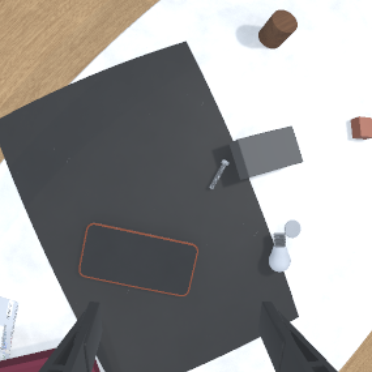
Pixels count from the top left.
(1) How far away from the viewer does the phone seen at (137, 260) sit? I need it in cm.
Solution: Its depth is about 42.3cm.
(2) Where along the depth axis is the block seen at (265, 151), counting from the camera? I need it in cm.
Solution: Depth: 42.8cm.
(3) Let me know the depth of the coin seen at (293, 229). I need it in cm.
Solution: Its depth is about 46.6cm.
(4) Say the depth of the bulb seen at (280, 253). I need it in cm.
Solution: Somewhere near 43.5cm.
